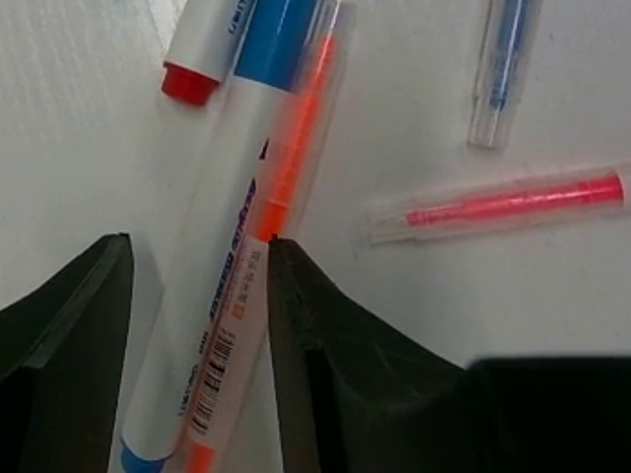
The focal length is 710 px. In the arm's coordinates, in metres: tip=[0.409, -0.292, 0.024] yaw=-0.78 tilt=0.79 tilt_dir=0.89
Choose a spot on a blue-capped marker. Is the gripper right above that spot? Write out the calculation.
Blue-capped marker: pixel (225, 227)
Going straight down, the gripper lands at: (199, 249)
Error right in the image ≈ 0.006 m
Error up in the image ≈ 0.006 m
Image right, in the arm's axes = (cos(yaw), sin(yaw)) = (cos(-0.78), sin(-0.78)) = (0.711, -0.703)
Image up, in the arm's axes = (-sin(yaw), cos(yaw)) = (0.703, 0.711)
Move = error right · image right + error up · image up = 0.006 · (0.711, -0.703) + 0.006 · (0.703, 0.711) = (0.008, 0.000) m
Target = tip + move = (0.409, -0.292) + (0.008, 0.000) = (0.417, -0.292) m
Distance to move = √(0.008² + 0.000²) = 0.008 m
Lined up (within 0.02 m)? 0.008 < 0.02, so yes
